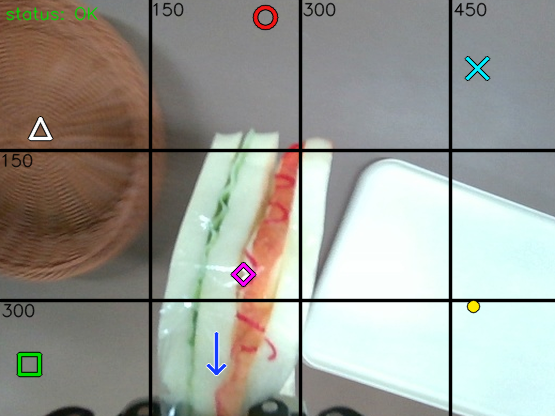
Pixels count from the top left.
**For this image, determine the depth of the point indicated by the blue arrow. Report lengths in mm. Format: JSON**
{"result_mm": 114}

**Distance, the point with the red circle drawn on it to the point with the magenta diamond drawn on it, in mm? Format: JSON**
{"result_mm": 369}

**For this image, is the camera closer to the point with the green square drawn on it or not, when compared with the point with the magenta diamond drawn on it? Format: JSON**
{"result": false}

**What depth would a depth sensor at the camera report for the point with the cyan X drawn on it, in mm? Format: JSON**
{"result_mm": 424}

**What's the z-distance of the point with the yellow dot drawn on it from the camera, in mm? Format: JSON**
{"result_mm": 478}

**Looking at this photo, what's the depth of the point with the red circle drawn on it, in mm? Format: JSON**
{"result_mm": 423}

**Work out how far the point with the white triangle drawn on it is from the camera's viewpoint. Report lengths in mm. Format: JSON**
{"result_mm": 446}

